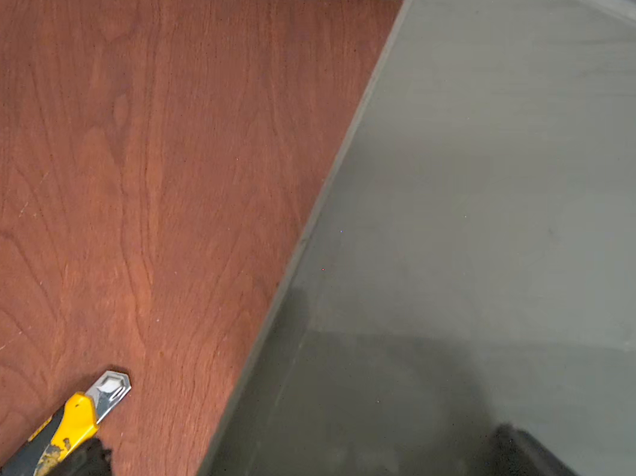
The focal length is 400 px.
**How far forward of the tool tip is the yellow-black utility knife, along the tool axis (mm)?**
about 119 mm

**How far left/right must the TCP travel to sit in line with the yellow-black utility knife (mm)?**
left 157 mm

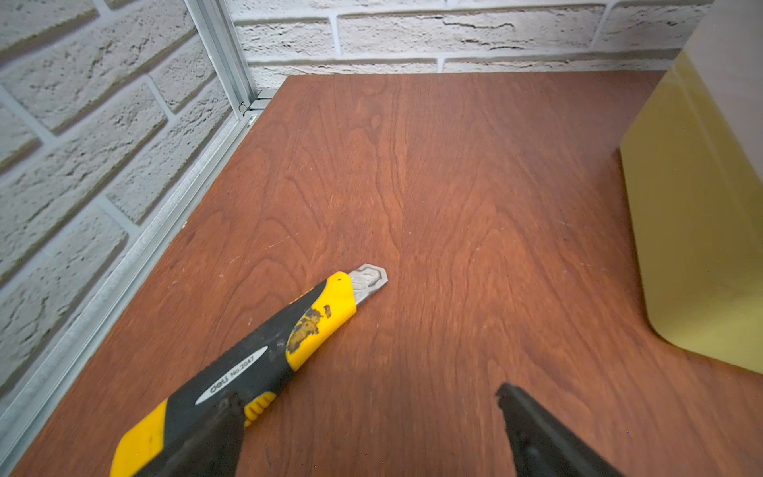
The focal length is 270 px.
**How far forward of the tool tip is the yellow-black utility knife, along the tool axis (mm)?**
about 34 mm

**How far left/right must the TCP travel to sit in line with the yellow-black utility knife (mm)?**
left 62 mm

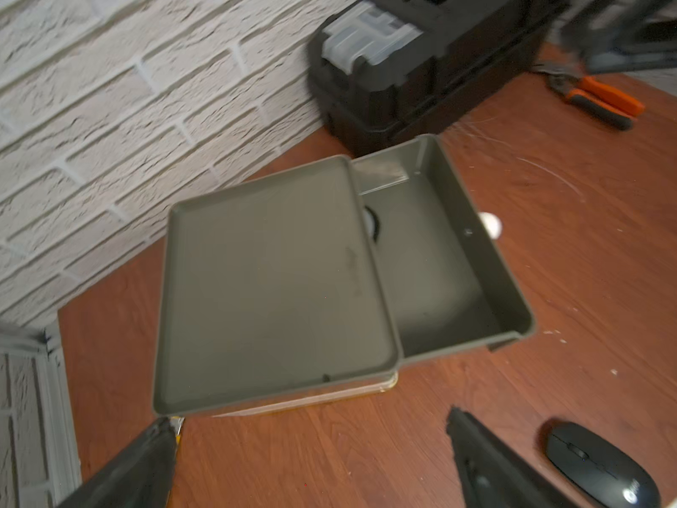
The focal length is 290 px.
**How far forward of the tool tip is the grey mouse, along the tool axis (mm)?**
about 119 mm

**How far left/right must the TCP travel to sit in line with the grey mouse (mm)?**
right 292 mm

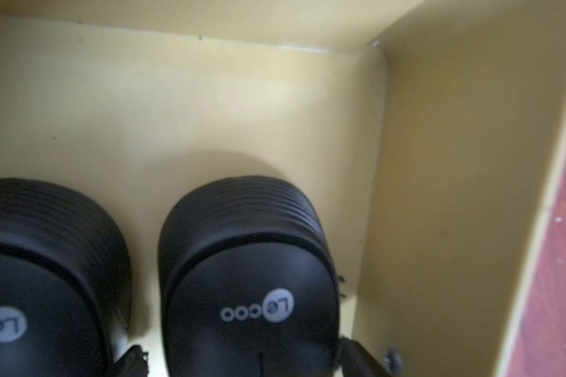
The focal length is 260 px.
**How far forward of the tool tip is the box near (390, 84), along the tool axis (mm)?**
about 38 mm

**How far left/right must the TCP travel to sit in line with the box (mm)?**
right 51 mm

